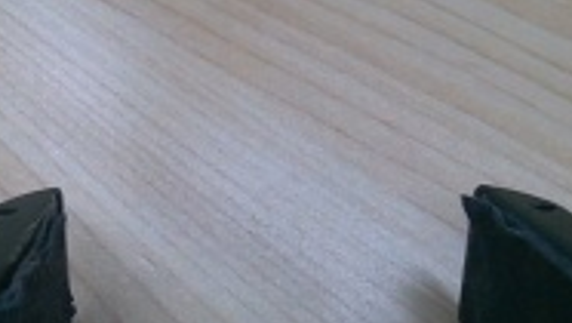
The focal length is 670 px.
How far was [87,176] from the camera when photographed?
0.383ft

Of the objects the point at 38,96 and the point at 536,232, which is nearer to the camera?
the point at 536,232

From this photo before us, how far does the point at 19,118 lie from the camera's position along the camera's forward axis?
122 mm

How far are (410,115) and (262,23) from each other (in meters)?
0.04

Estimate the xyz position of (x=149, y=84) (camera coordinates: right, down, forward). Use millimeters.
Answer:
(-27, -15, 129)

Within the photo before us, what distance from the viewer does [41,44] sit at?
132 millimetres

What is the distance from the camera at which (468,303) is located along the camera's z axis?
0.11 metres

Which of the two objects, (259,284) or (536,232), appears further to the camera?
(259,284)

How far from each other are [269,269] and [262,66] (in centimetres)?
4.4

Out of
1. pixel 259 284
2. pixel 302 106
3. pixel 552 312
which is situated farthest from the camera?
pixel 302 106

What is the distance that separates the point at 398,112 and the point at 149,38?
2.04 inches

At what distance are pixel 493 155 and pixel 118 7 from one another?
80 millimetres

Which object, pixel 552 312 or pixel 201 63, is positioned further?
pixel 201 63

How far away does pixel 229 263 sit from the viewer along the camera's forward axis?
0.363ft

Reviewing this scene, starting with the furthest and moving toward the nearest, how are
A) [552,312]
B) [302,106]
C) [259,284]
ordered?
[302,106]
[259,284]
[552,312]

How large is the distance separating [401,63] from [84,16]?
6.6 cm

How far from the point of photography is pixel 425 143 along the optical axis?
128mm

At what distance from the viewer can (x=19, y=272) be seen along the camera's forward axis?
69 mm

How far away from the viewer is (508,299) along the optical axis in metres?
0.08

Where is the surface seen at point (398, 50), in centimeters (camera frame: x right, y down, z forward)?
(2.2, -2.2, 14.0)

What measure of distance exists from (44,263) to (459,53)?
0.10m

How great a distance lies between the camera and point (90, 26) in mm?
136

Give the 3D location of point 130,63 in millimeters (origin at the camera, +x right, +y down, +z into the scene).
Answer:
(-31, -20, 131)
